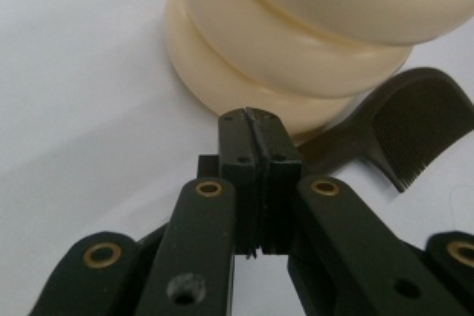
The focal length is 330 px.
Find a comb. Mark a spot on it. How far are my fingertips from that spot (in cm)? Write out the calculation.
Where the fingertips would meet: at (241, 138), depth ≈ 11.2 cm
Comb: at (416, 113), depth ≈ 19.1 cm
Forward = object depth − fingertip depth = 19.1 − 11.2 = 7.9 cm
Right of the fingertips ≈ 10.9 cm
Down from the fingertips ≈ -1.3 cm
Total distance = √(forward² + right² + down²) = √(7.9² + 10.9² + (-1.3)²) = 13.5 cm
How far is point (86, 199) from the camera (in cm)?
12.7
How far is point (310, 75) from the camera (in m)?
0.11
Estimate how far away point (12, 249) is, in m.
0.11
